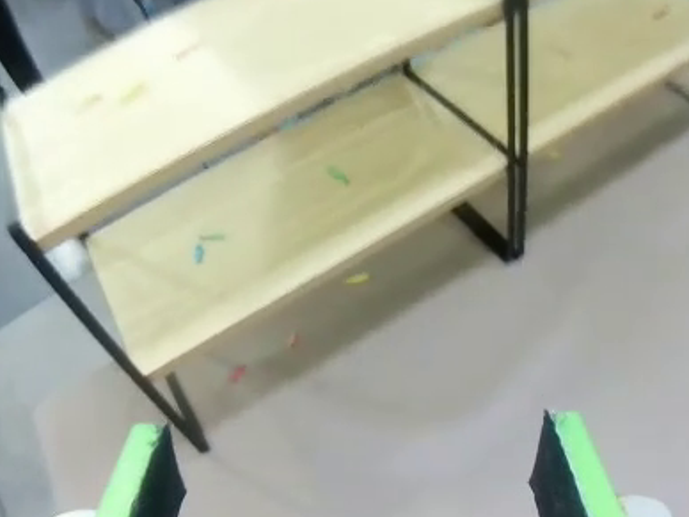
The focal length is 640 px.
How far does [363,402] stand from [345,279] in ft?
0.532

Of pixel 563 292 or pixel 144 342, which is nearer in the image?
pixel 144 342

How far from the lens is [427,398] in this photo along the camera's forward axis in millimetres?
653

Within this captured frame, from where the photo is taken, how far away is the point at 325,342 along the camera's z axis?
0.718 m

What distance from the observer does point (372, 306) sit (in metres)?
0.735

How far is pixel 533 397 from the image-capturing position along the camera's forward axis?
24.85 inches

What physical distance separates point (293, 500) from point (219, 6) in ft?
1.569

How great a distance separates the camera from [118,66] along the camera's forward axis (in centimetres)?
51.8

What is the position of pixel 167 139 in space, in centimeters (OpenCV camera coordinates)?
(-12.5, -8.5, 44.1)

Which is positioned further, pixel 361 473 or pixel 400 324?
pixel 400 324

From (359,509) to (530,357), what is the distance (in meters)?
0.237

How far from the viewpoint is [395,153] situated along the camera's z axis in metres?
0.652

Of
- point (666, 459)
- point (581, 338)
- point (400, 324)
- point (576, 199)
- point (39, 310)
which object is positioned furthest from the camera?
point (39, 310)

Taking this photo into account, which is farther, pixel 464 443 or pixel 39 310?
pixel 39 310

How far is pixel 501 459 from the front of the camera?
23.55 inches

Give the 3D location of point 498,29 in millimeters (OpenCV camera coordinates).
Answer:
(190, -284, 750)

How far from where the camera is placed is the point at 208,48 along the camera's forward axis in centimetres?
50.3

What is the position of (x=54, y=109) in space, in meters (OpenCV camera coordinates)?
(-0.246, -0.127, 0.499)

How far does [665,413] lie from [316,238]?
1.292 feet

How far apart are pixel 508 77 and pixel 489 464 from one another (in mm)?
365

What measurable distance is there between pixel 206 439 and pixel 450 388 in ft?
0.877

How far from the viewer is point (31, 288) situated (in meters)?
2.024

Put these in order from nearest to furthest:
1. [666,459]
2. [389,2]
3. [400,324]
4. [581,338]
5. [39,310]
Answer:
[389,2], [666,459], [581,338], [400,324], [39,310]
